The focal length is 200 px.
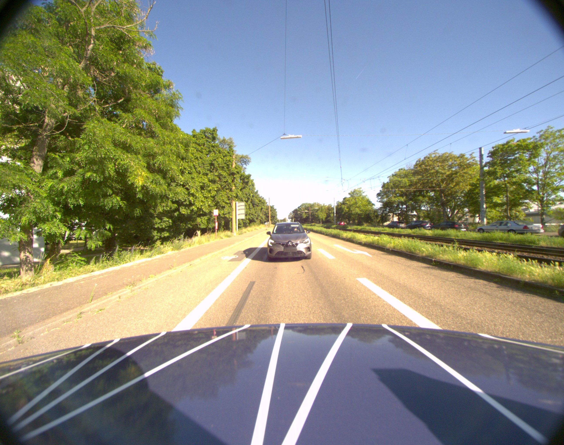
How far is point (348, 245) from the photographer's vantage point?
1318cm

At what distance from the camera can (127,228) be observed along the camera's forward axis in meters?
9.71

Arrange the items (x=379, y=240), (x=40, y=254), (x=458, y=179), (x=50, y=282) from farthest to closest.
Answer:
(x=458, y=179) → (x=40, y=254) → (x=379, y=240) → (x=50, y=282)

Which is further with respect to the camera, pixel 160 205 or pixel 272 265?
pixel 160 205

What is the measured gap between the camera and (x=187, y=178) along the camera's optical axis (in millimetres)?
12544

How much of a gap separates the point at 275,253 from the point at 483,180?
30.9 meters

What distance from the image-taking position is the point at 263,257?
992cm

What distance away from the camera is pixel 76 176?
21.6 feet

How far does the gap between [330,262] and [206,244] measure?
464 inches

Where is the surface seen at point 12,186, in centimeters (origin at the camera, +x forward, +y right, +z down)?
(501, -685, -97)

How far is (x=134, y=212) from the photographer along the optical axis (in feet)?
29.0

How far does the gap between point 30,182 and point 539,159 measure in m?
41.9

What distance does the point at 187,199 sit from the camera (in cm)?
1144

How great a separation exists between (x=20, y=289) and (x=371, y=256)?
11571mm

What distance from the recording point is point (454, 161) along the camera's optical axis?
28.6 m

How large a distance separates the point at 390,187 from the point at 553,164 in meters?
20.9

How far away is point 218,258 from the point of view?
10.2m

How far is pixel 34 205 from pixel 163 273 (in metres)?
3.87

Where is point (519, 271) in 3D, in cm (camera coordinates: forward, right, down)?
(499, 596, 119)

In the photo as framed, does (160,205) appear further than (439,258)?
Yes

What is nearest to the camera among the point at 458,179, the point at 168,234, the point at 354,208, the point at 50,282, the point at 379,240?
the point at 50,282

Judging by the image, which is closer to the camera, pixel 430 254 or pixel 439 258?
pixel 439 258

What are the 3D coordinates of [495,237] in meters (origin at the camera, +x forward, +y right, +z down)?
(12.19, 13.09, 0.76)
